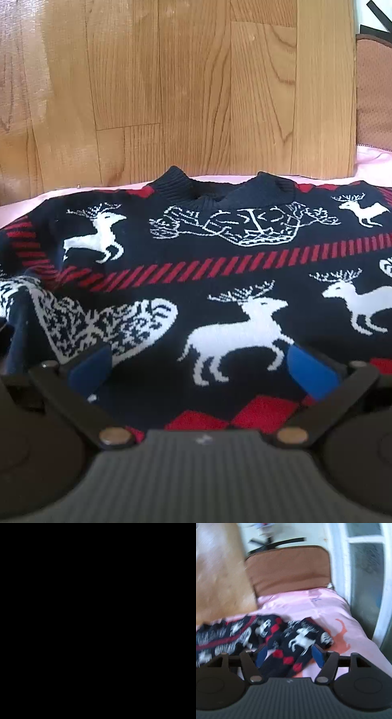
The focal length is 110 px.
From the lens, the brown cushion at pixel (290,570) is about 347mm away.
The spot at (273,692) lies at roughly 46mm from the camera.
From where the picture was taken, the spot at (241,611) is about 398mm away.
From the viewpoint of this photo, the spot at (350,533) is 253mm away.
Between the spot at (223,692) and the spot at (267,563), the one that lies farther from the camera is the spot at (267,563).
